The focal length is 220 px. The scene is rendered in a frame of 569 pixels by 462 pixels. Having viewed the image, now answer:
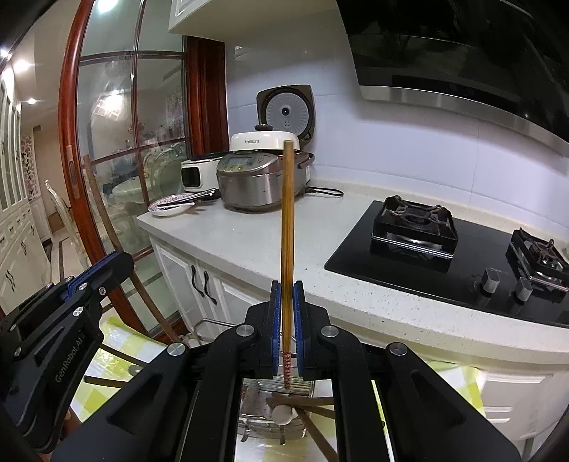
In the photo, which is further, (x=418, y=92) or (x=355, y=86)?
(x=355, y=86)

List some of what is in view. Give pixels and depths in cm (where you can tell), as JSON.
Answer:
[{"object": "light chopstick", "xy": [287, 220]}, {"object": "black hob", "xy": [444, 256], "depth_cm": 39.5}, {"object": "white spoon", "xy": [282, 414]}]

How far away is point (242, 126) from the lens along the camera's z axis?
100.1 cm

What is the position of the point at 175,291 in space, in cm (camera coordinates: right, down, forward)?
(-49.6, 25.5, 87.3)

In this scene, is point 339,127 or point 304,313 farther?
point 339,127

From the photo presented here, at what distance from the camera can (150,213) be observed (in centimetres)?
77.1

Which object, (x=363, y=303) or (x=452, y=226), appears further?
(x=452, y=226)

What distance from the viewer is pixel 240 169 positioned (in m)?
0.611

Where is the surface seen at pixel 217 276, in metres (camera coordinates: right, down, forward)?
(-0.188, 0.112, 0.570)

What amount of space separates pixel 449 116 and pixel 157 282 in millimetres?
1539

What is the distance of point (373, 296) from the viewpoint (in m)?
0.333

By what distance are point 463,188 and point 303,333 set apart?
0.836 m

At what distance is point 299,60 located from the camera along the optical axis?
70.1 cm

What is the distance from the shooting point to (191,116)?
944 millimetres

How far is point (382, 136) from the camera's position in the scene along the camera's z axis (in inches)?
27.06

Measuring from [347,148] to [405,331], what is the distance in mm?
703

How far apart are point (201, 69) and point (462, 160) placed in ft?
4.222

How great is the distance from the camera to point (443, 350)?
10.42 inches
